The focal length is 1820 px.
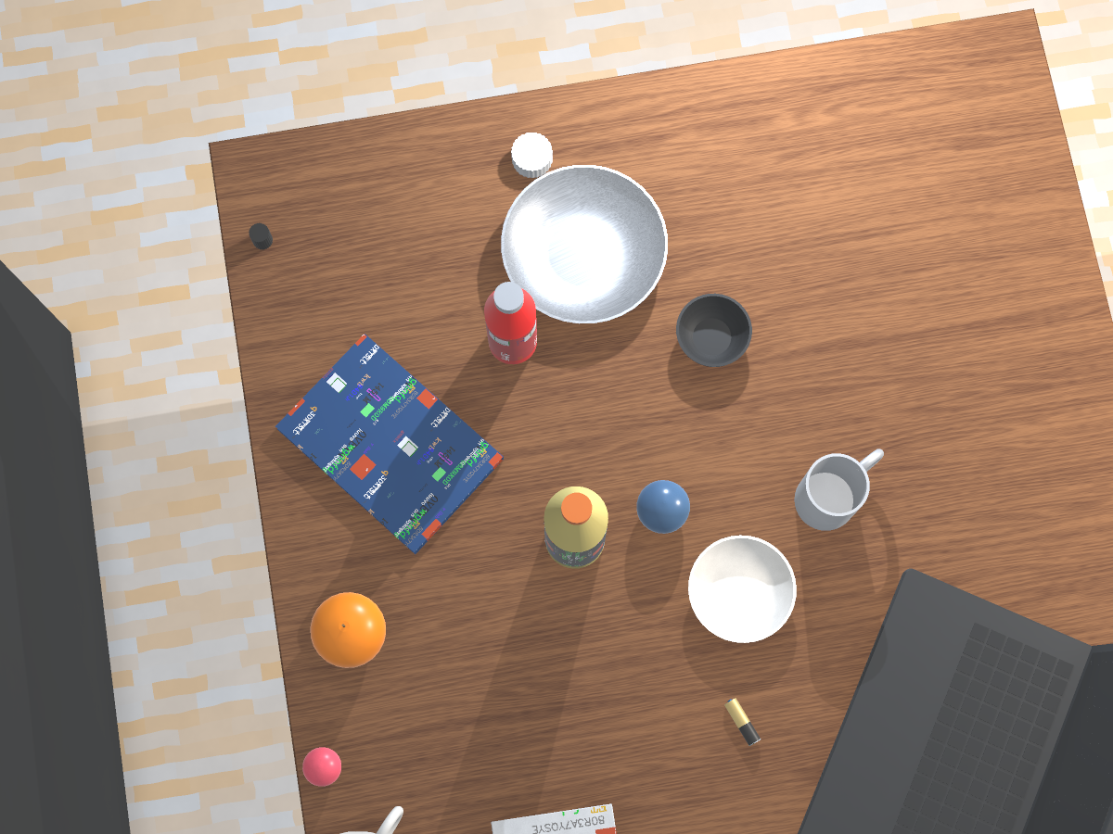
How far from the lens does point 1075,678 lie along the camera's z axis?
6.244ft

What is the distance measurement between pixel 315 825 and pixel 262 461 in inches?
15.36

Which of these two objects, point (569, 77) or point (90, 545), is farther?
point (569, 77)

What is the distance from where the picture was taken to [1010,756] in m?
1.88

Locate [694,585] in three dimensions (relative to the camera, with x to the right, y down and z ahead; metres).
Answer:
(0.145, 0.178, 1.918)

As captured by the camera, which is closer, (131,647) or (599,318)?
(599,318)

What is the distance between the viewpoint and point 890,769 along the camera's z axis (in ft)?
6.18

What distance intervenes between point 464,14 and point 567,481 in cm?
107.3

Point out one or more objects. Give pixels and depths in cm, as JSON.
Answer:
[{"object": "laptop", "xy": [970, 726], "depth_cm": 189.1}, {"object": "battery", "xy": [742, 722], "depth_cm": 189.1}]

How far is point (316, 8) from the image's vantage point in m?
2.78

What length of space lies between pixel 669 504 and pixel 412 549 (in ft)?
0.91

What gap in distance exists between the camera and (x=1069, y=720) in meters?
1.88

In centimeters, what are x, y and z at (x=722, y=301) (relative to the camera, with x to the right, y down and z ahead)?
(18.2, -12.6, 198.3)

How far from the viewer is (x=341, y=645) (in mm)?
1855

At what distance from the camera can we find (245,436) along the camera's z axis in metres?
2.63

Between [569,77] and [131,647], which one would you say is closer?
[131,647]

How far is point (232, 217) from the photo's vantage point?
2030 millimetres

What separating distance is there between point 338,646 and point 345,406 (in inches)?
10.61
